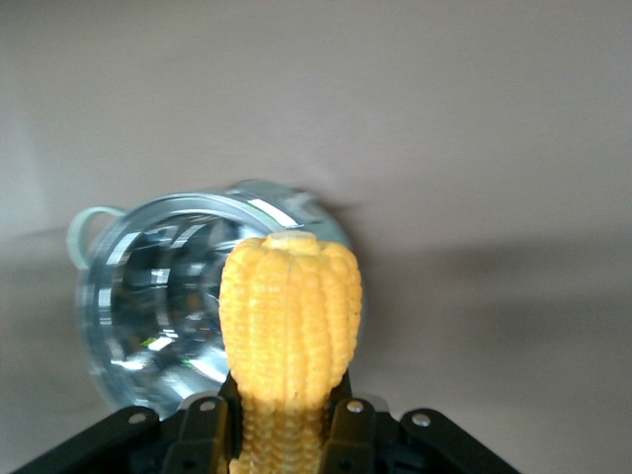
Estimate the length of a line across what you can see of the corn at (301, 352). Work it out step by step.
Physical span ≈ 4.2 cm
Edges: (226, 352), (353, 352)
Span in the image = 353 − 226 = 127 px
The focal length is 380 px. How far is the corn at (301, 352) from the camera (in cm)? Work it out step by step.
Depth = focal length × physical span / span in the image = 380 × 4.2 / 127 = 12.6 cm
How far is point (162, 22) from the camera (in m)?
0.429
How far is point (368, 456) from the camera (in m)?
0.089
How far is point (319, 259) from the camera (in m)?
0.128
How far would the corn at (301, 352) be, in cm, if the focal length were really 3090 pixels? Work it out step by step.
Depth = focal length × physical span / span in the image = 3090 × 4.2 / 127 = 102.2 cm
